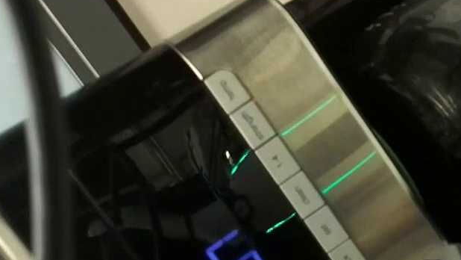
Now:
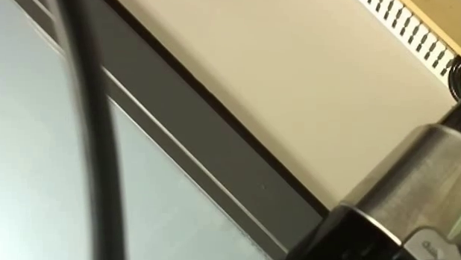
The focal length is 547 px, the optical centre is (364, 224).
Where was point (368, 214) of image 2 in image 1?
[184, 55]
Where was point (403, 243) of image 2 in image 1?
[204, 78]
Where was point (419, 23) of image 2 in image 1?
out of view
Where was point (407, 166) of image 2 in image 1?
[228, 22]
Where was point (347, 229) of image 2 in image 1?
[162, 64]
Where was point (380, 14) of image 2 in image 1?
out of view
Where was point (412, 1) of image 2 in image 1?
out of view
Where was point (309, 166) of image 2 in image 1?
hidden
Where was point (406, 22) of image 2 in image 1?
out of view
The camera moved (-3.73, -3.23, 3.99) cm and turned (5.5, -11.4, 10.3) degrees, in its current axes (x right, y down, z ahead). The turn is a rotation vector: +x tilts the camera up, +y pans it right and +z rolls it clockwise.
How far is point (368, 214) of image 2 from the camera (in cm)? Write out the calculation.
In image 1: (184, 55)
Lens distortion: small
Corrected for the turn = (184, 55) rotated by (-5.5, 11.4, -10.3) degrees = (280, 140)
Disparity in x = 280 - 368 = -88 px
Pixels from centre = 280 - 364 = -84 px
Depth = (focal length * move right - pixels from centre * move ahead) / disparity = (547 * (-3.73) - (-84) * 3.99) / (-88) = (-2040.31 - (-335.16)) / (-88) = -1705.15 / (-88) = 19.4 cm
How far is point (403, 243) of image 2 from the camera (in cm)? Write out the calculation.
In image 1: (204, 78)
Lens distortion: small
Corrected for the turn = (204, 78) rotated by (-5.5, 11.4, -10.3) degrees = (301, 157)
Disparity in x = 301 - 403 = -102 px
Pixels from centre = 301 - 364 = -63 px
Depth = (focal length * move right - pixels from centre * move ahead) / disparity = (547 * (-3.73) - (-63) * 3.99) / (-102) = (-2040.31 - (-251.37)) / (-102) = -1788.94 / (-102) = 17.5 cm
